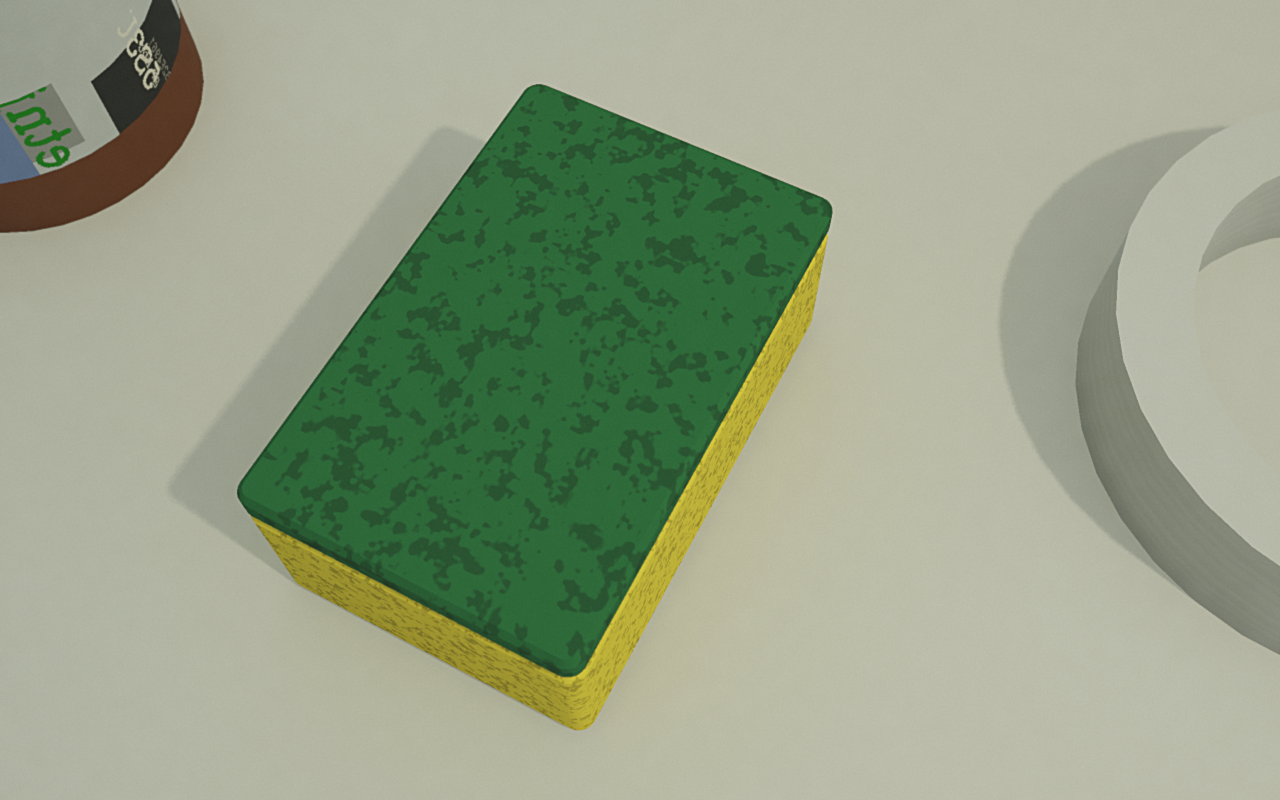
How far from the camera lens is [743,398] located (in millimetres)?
209

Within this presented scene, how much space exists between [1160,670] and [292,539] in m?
0.137

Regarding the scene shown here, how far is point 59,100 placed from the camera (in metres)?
0.233

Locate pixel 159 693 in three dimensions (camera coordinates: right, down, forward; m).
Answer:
(-0.077, 0.047, 0.214)

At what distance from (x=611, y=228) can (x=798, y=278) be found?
31 mm

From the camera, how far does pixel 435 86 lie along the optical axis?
272 millimetres

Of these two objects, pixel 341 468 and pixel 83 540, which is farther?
pixel 83 540

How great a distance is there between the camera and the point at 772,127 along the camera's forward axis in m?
0.266

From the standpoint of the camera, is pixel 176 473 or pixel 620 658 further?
pixel 176 473

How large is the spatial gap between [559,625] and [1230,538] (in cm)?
10.2

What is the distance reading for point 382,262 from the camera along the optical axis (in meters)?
0.252

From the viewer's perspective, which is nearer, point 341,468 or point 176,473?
point 341,468

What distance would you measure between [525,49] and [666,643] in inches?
5.12

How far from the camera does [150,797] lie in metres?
0.206

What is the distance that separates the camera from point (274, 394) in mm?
239

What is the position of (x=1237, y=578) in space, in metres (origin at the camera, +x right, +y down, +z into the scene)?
(0.092, 0.028, 0.206)

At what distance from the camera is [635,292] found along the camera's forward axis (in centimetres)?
20.6
